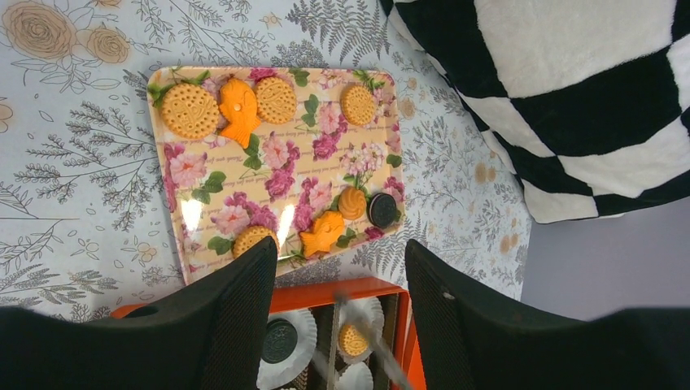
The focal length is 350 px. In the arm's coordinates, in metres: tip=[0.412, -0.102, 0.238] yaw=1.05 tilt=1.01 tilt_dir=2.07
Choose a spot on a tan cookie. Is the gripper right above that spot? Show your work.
Tan cookie: pixel (190, 113)
Going straight down, the gripper lands at: (186, 206)
Gap right in the image: about 0.002 m
Gap up in the image: about 0.084 m
Image right, in the arm's axes = (cos(yaw), sin(yaw)) = (cos(1.05), sin(1.05)) = (0.498, 0.867)
Image up, in the arm's axes = (-sin(yaw), cos(yaw)) = (-0.867, 0.498)
Move = gap right * image right + gap up * image up = 0.002 * (0.498, 0.867) + 0.084 * (-0.867, 0.498) = (-0.072, 0.044) m
Goal = tip + move = (0.412, -0.102) + (-0.072, 0.044) = (0.340, -0.058) m
Distance to move = sqrt((-0.072)^2 + 0.044^2) = 0.084 m
Lined up (within 0.02 m)? 0.084 >= 0.02, so no
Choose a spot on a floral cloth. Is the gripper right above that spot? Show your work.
Floral cloth: pixel (89, 256)
Going straight down, the gripper lands at: (186, 206)
Gap right in the image: about -0.074 m
Gap up in the image: about -0.037 m
Image right, in the arm's axes = (cos(yaw), sin(yaw)) = (cos(1.05), sin(1.05)) = (0.498, 0.867)
Image up, in the arm's axes = (-sin(yaw), cos(yaw)) = (-0.867, 0.498)
Move = gap right * image right + gap up * image up = -0.074 * (0.498, 0.867) + (-0.037) * (-0.867, 0.498) = (-0.005, -0.083) m
Goal = tip + move = (0.412, -0.102) + (-0.005, -0.083) = (0.407, -0.185) m
Distance to move = sqrt((-0.005)^2 + (-0.083)^2) = 0.083 m
Lined up (within 0.02 m)? 0.083 >= 0.02, so no
